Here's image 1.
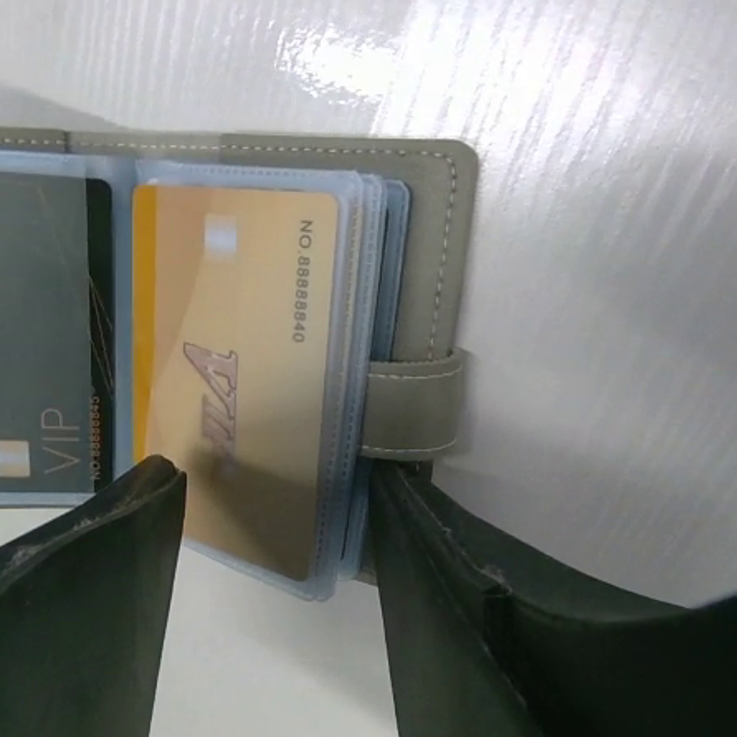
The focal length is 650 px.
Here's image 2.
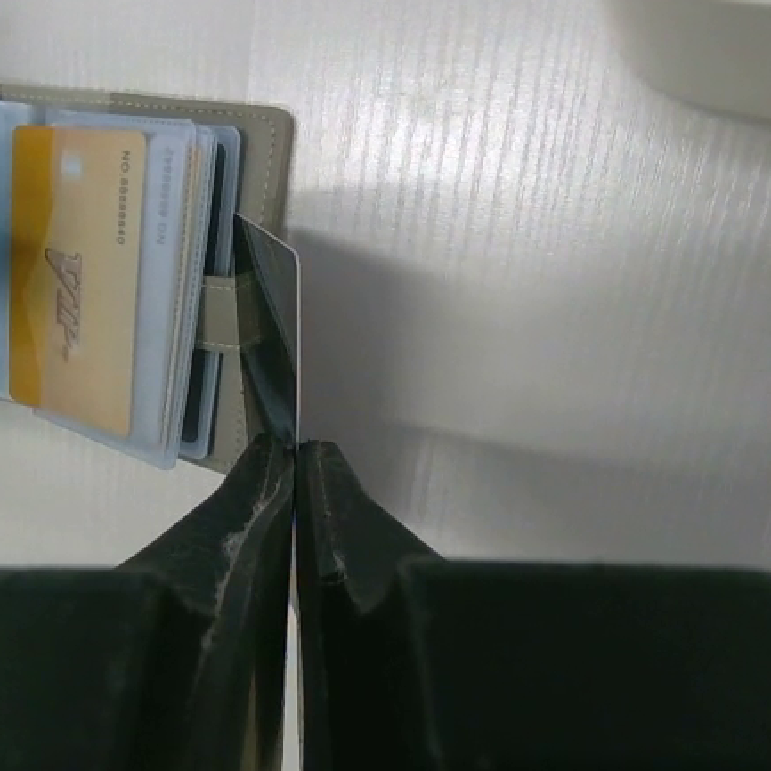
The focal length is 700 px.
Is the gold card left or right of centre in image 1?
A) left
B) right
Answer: A
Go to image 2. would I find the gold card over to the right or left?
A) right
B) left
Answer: B
